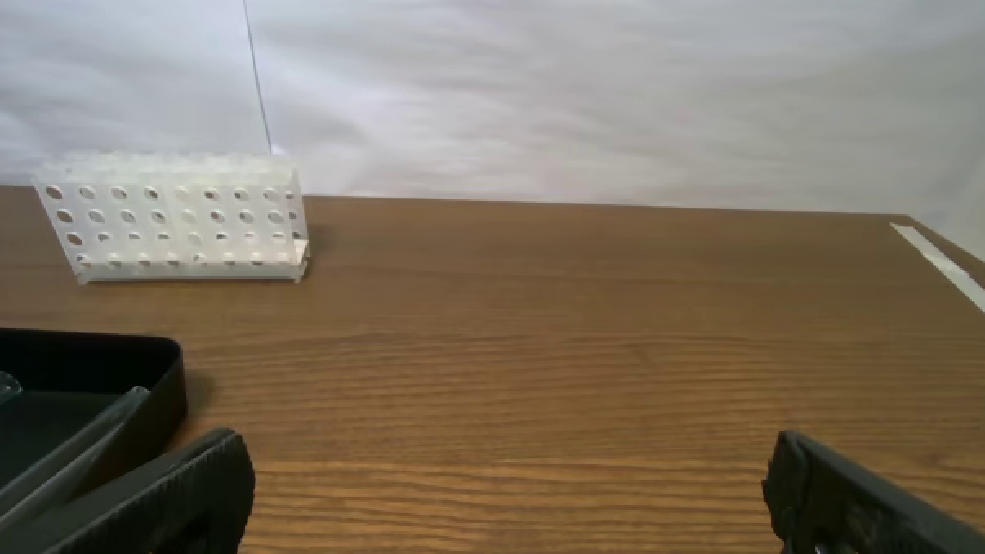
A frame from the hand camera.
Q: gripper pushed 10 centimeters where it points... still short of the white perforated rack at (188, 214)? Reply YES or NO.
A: YES
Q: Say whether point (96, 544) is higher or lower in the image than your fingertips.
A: In the image, point (96, 544) appears lower than the fingertips.
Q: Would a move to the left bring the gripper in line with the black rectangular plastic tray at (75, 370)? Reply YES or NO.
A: YES
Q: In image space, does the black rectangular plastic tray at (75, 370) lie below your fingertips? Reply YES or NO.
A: NO.
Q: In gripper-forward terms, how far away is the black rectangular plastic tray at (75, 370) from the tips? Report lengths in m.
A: Only counting the approach direction, the black rectangular plastic tray at (75, 370) is forward of the fingertip plane by 0.157 meters.
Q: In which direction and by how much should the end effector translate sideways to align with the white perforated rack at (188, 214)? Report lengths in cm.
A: The sideways correction needed to align the end effector with the white perforated rack at (188, 214) is 27.3 centimeters to the left.
